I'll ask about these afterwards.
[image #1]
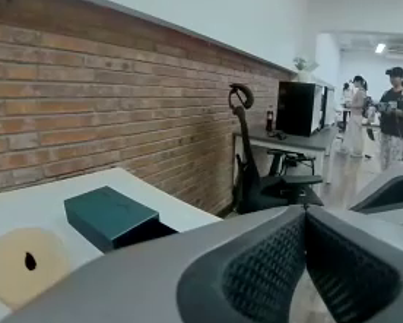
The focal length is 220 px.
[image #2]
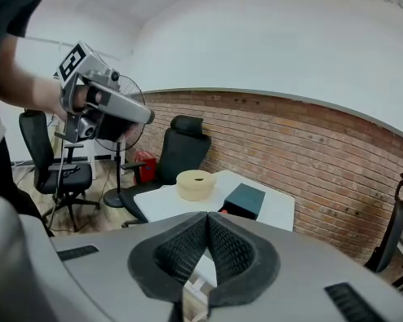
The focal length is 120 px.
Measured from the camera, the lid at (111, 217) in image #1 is 2.1 ft away.
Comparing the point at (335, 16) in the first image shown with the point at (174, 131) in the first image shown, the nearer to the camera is the point at (174, 131) in the first image shown.
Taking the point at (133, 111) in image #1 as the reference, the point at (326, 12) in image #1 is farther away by 3.6 ft.
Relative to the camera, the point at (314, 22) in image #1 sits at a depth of 8.0 ft.
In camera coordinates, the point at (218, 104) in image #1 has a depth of 5.6 ft.
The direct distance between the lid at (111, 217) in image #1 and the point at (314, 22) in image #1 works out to 10.8 ft.
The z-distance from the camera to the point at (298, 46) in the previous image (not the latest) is 8.2 ft.
